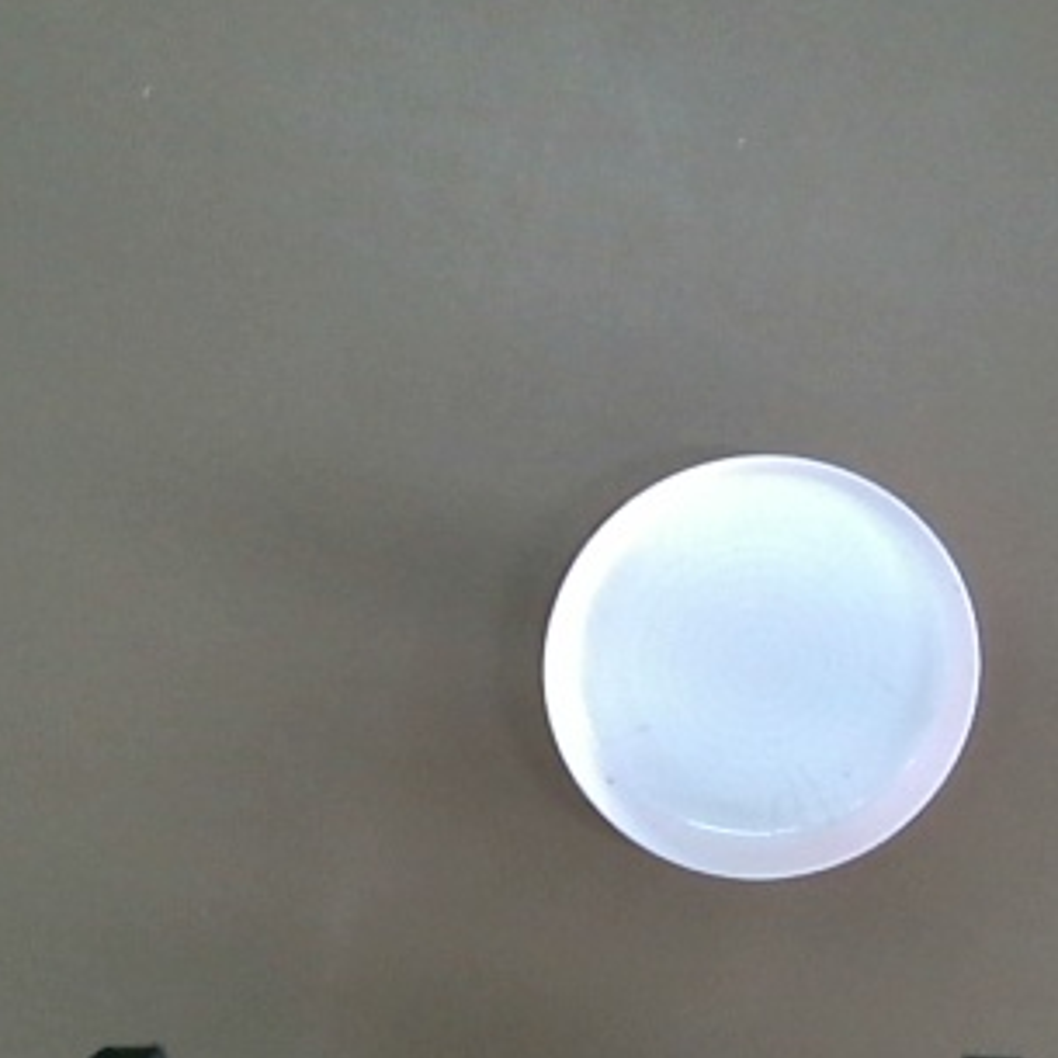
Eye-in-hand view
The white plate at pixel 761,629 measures 18 cm across.
